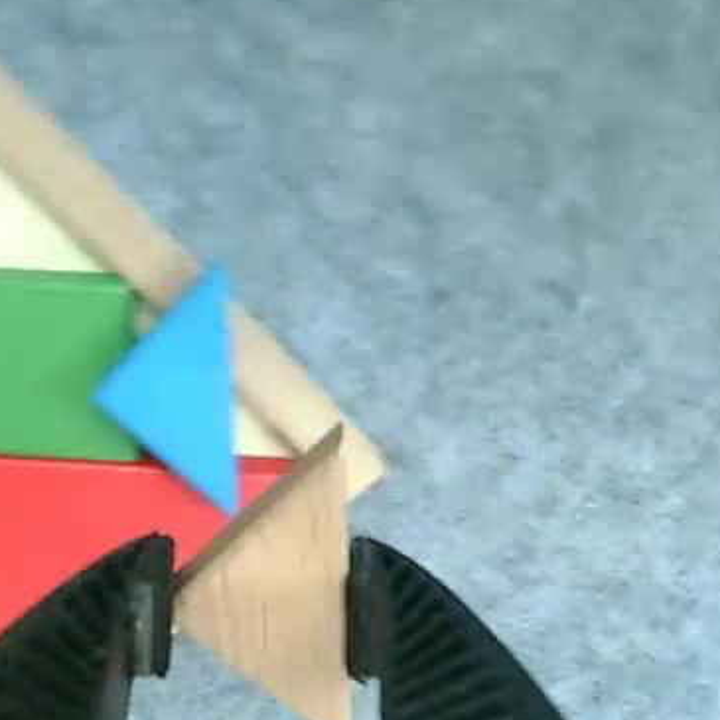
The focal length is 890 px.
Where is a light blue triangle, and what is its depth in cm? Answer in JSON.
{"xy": [168, 395], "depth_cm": 15.9}
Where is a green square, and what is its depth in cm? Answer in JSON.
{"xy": [32, 342], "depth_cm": 16.2}
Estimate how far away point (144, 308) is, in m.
0.164
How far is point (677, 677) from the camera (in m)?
0.202
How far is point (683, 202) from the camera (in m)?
0.163
